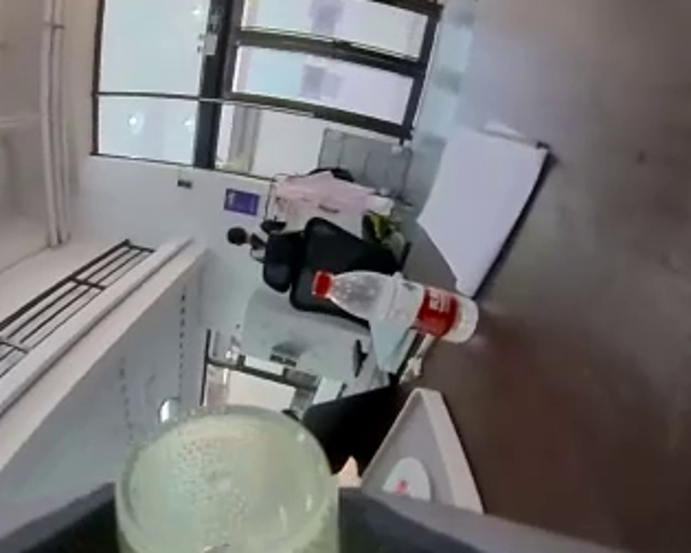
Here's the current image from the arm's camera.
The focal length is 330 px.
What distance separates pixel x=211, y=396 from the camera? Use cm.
552.3

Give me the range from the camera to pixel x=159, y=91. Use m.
3.681

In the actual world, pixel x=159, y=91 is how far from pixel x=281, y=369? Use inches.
180.6

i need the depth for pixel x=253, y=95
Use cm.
382.1

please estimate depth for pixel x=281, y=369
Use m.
5.278

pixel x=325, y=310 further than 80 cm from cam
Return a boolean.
True

